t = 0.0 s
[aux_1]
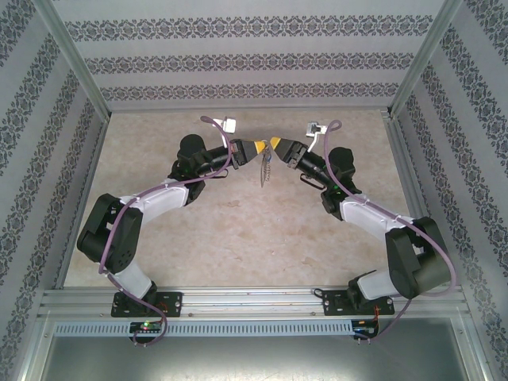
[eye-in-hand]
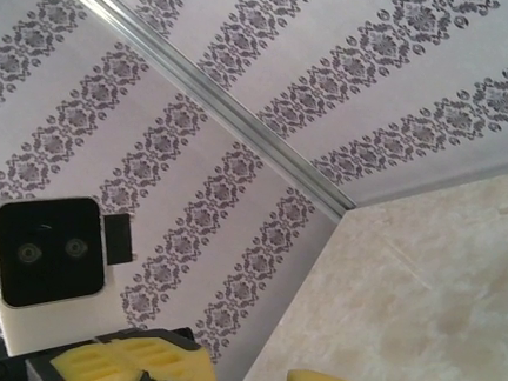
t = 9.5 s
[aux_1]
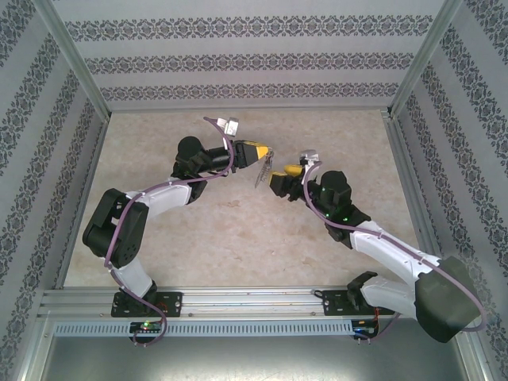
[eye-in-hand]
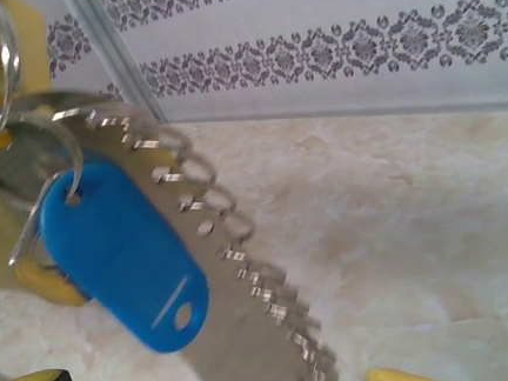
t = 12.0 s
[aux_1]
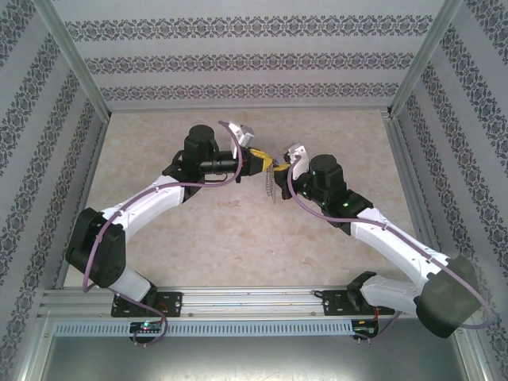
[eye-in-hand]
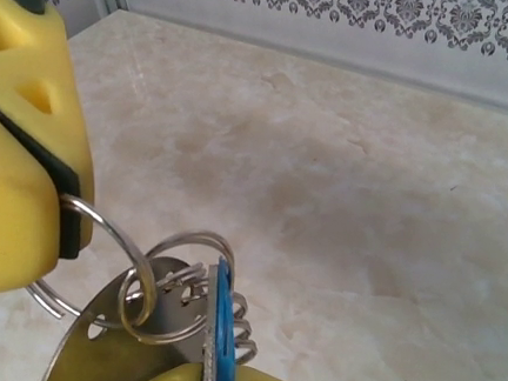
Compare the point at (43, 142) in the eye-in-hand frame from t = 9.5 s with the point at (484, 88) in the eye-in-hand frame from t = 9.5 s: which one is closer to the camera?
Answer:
The point at (43, 142) in the eye-in-hand frame from t = 9.5 s
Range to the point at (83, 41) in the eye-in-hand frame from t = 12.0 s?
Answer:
716 mm
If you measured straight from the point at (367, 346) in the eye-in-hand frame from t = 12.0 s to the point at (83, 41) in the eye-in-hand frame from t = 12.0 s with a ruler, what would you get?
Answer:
623 mm
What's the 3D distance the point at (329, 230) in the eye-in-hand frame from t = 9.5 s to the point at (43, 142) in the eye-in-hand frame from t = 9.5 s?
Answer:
390 mm
